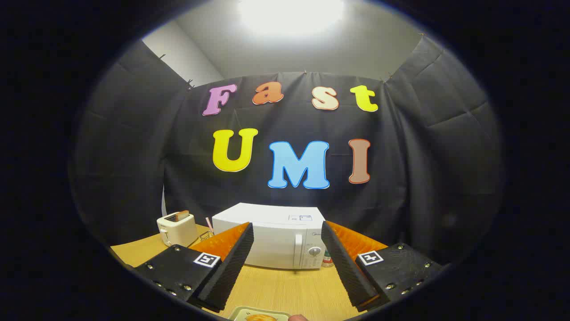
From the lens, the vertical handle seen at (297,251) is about 0.382 m away.
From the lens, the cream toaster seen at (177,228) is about 0.424 m away.
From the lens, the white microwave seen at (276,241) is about 0.391 m away.
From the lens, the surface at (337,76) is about 0.899 m away.
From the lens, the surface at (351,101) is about 0.842 m away.
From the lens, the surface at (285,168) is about 0.814 m away.
